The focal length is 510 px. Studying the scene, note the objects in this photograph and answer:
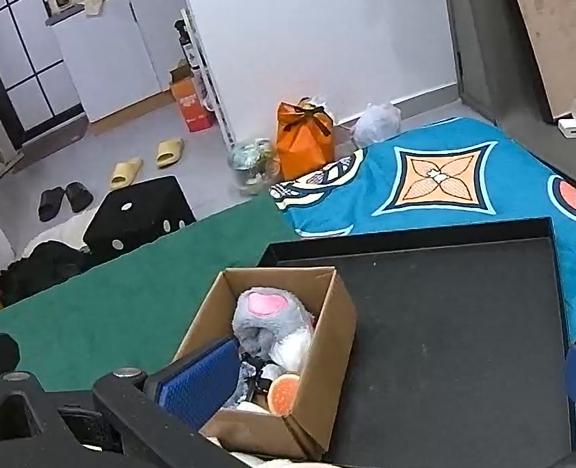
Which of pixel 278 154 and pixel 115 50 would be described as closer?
pixel 278 154

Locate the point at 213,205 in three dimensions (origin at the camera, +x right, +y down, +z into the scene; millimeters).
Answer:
(-272, -100, 1830)

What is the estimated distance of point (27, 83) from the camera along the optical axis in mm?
3027

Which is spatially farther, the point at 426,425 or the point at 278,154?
the point at 278,154

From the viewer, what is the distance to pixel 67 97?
314.6cm

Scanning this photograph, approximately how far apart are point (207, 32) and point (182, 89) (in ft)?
2.385

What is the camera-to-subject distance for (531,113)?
91.0cm

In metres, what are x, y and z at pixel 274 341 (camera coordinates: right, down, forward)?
(-0.017, 0.117, 0.555)

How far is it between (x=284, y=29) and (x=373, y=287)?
1.257 meters

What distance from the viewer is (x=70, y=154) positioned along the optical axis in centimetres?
276.5

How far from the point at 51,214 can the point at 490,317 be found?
212.9cm

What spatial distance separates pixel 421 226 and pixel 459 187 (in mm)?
101

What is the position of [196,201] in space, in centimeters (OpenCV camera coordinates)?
(-34.5, -11.8, 189.2)

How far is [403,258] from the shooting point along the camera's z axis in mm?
673

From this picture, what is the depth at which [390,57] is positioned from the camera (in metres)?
1.785

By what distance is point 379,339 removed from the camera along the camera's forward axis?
1.915 feet

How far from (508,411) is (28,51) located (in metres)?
3.430

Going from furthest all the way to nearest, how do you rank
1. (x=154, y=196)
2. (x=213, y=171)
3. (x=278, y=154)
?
(x=213, y=171)
(x=278, y=154)
(x=154, y=196)

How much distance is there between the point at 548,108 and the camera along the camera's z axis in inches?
33.87

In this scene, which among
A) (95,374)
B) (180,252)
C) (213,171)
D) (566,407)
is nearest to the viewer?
(566,407)

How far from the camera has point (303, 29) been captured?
5.453 ft

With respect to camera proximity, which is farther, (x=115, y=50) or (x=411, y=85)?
(x=115, y=50)

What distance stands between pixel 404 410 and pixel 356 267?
0.795ft
